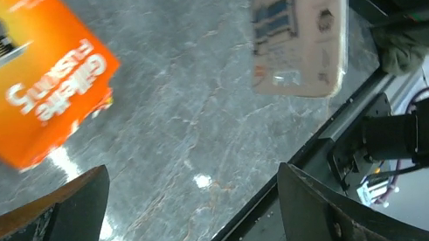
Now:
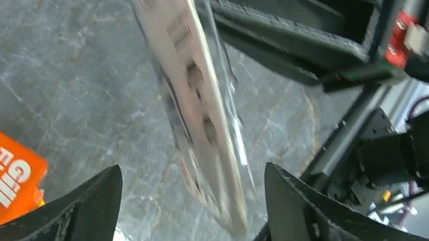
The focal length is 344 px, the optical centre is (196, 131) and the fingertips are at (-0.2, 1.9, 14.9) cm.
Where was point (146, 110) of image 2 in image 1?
[197, 42]
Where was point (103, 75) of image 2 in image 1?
[165, 0]
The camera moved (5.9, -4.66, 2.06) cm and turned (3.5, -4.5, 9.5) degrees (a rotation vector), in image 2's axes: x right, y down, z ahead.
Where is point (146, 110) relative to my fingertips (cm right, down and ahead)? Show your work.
Same point in image 1: (197, 42)
Lens distortion: small
With the camera's turn undone = (197, 42) rotated by (-3.5, 4.5, -9.5) degrees = (211, 63)
Disparity in x = 211 - 146 = 65 px
Pixels from centre = 211 - 196 = 15 px
Depth = (focal length · move right - pixels from centre · move ahead) / disparity = (344 · 5.9 - 15 · 2.06) / 65 = (2029.6 - 30.9) / 65 = 1998.7 / 65 = 30.7 cm
Right of the camera = (x - centre x) · depth / focal length = (146 - 196) · 30.7 / 344 = -4.5 cm
Down from the camera = (y - centre y) · depth / focal length = (110 - 131) · 30.7 / 344 = -1.9 cm
From the fingertips = (right, down, depth) - fingertips = (-4.5, -1.9, 30.7) - (-0.2, 1.9, 14.9) = (-4.3, -3.8, 15.8) cm
Would closing now pinch that exact spot? no
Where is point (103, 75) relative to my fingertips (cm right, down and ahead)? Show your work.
Same point in image 1: (165, 0)
Lens distortion: small
With the camera's turn undone = (165, 0) rotated by (-3.5, 4.5, -9.5) degrees = (173, 29)
Disparity in x = 173 - 103 = 70 px
Pixels from centre = 173 - 196 = -23 px
Depth = (focal length · move right - pixels from centre · move ahead) / disparity = (344 · 5.9 - (-23) · 2.06) / 70 = (2029.6 - (-47.38)) / 70 = 2076.98 / 70 = 29.7 cm
Right of the camera = (x - centre x) · depth / focal length = (103 - 196) · 29.7 / 344 = -8.0 cm
Down from the camera = (y - centre y) · depth / focal length = (75 - 131) · 29.7 / 344 = -4.8 cm
From the fingertips = (right, down, depth) - fingertips = (-8.0, -4.8, 29.7) - (-0.2, 1.9, 14.9) = (-7.8, -6.7, 14.8) cm
Would closing now pinch that exact spot? no
